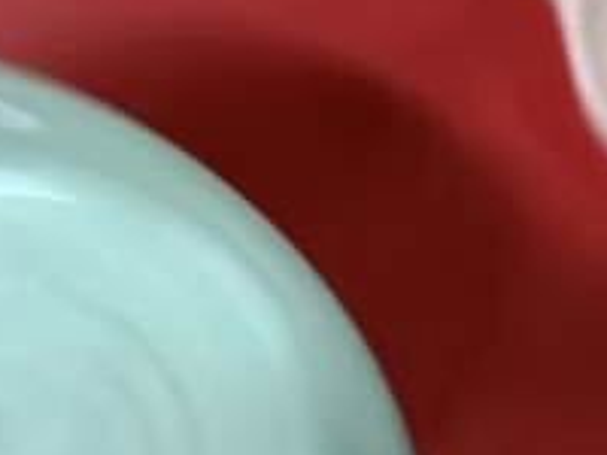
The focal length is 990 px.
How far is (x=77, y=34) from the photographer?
0.490 ft

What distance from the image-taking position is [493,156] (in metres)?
0.15

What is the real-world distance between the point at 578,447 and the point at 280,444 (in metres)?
0.05

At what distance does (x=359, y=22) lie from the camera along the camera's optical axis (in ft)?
0.48

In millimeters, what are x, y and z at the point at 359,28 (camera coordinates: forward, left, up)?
(148, -9, 29)

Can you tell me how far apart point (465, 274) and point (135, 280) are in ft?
0.16

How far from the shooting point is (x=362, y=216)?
0.493 feet

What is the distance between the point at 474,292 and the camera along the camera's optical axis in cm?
15.1

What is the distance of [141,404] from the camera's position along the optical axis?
14.6 centimetres

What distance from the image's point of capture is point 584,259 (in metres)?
0.15

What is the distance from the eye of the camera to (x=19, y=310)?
0.480 ft

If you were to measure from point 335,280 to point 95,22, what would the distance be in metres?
0.05

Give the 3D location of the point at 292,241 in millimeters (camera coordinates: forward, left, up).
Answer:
(151, 1, -2)

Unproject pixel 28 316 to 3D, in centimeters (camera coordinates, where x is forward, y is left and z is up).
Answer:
(14.6, 3.9, -1.3)

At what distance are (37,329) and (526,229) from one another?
0.242ft

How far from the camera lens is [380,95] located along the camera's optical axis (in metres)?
0.15

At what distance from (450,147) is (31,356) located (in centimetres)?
6.9
